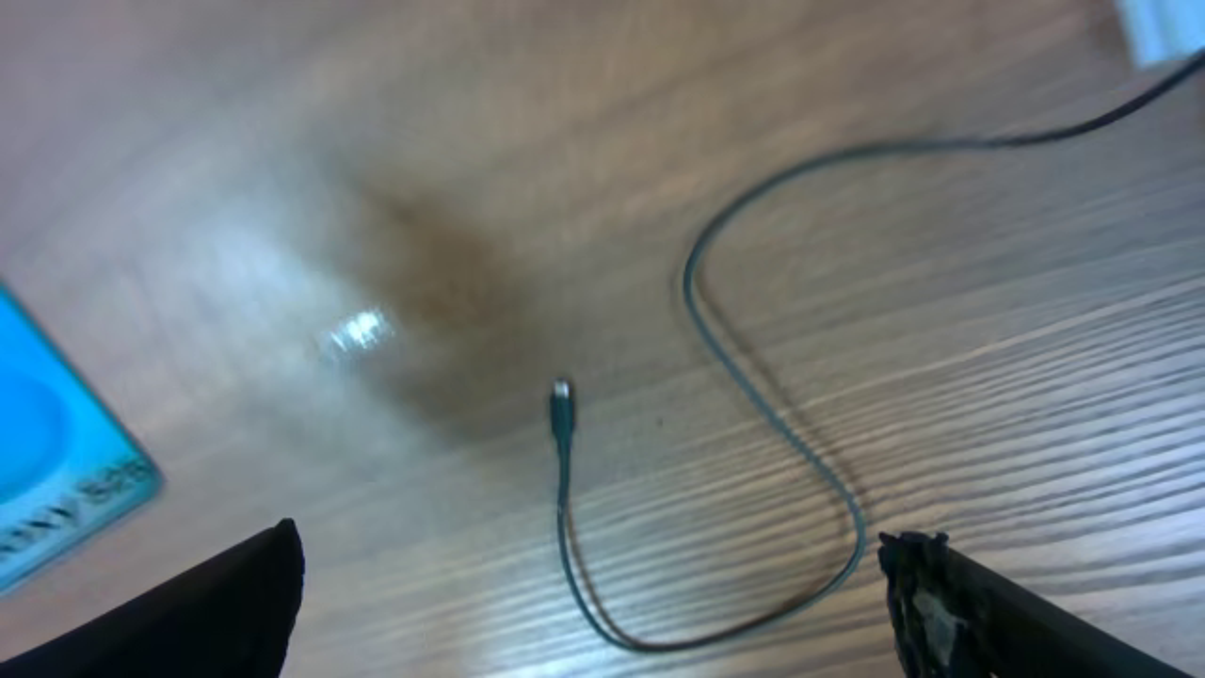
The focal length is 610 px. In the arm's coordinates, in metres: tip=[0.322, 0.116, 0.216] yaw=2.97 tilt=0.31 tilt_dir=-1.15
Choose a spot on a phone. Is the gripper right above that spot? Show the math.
Phone: at (81, 477)
Spot straight below the gripper: (678, 330)
Gap right in the image ≈ -0.194 m
Gap up in the image ≈ -0.033 m
Image right, in the arm's axes = (cos(yaw), sin(yaw)) = (cos(2.97), sin(2.97)) = (-0.985, 0.171)
Image up, in the arm's axes = (-sin(yaw), cos(yaw)) = (-0.171, -0.985)
Move = gap right × image right + gap up × image up = -0.194 × (-0.985, 0.171) + (-0.033) × (-0.171, -0.985) = (0.197, -0.001) m
Goal = tip + move = (0.322, 0.116) + (0.197, -0.001) = (0.519, 0.115) m
Distance to move = √(0.197² + (-0.001)²) = 0.197 m
Lined up (within 0.02 m)? 0.197 ≥ 0.02, so no
